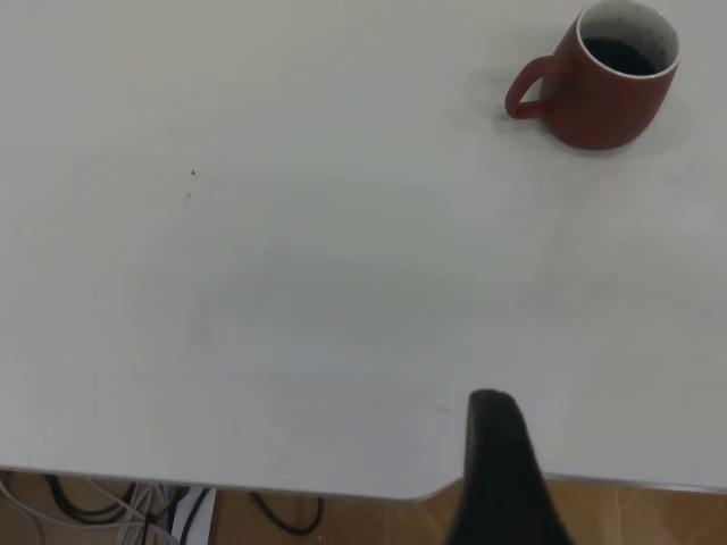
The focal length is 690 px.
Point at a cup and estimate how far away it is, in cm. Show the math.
Pixel: (607, 76)
Opposite edges: (556, 50), (661, 102)
Span in pixels = sqrt((661 - 556)^2 + (102 - 50)^2) = 117 px
True span ≈ 8.6 cm
Distance = focal length * true span / span in pixels = 690 * 8.6 / 117 = 50.7 cm
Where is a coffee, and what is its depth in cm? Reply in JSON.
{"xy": [619, 56], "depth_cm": 53.7}
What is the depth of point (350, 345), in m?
0.49
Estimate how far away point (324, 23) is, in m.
0.62
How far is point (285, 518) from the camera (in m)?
1.41
